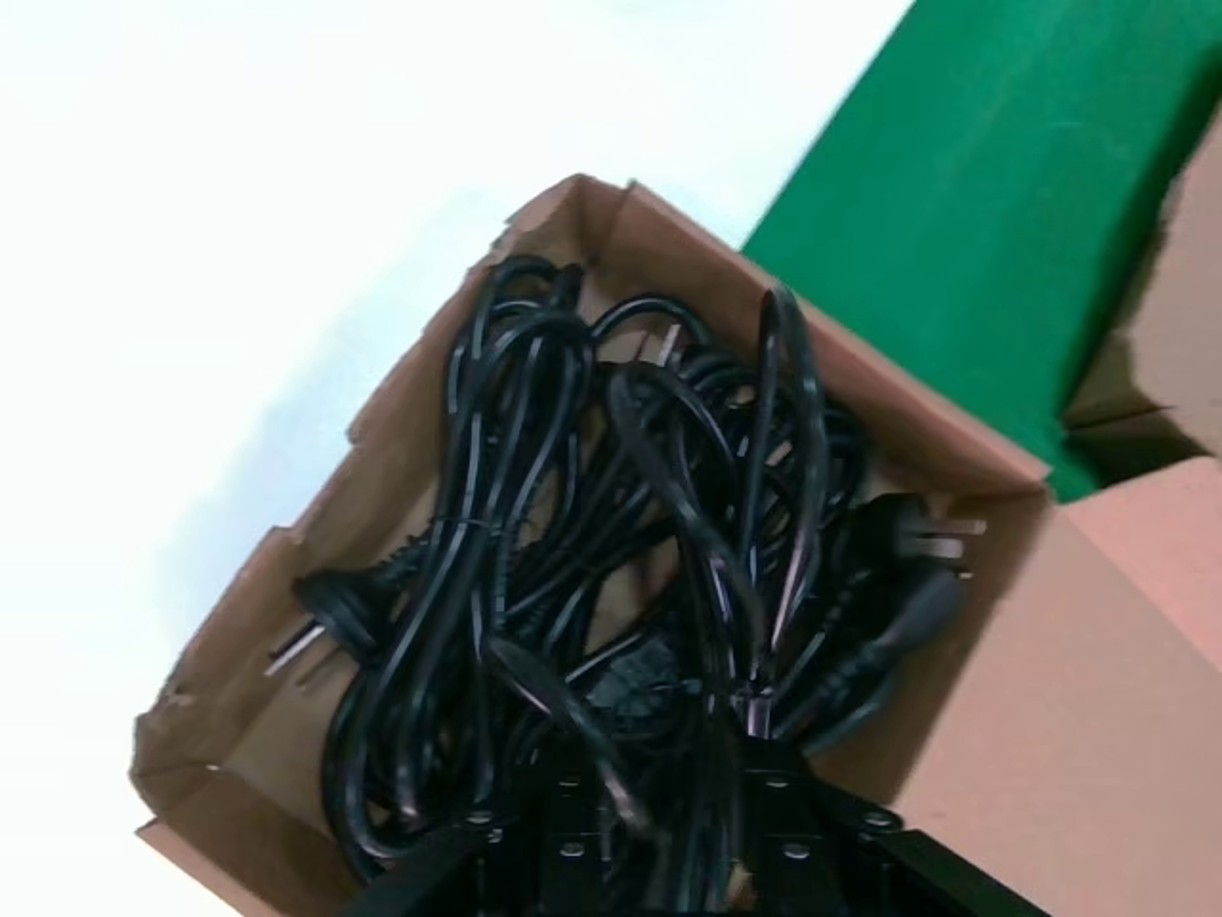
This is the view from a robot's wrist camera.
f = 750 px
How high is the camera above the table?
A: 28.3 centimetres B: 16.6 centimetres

A

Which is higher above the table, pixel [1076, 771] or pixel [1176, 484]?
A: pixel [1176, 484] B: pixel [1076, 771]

A

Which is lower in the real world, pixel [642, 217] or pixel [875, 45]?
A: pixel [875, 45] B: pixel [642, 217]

A

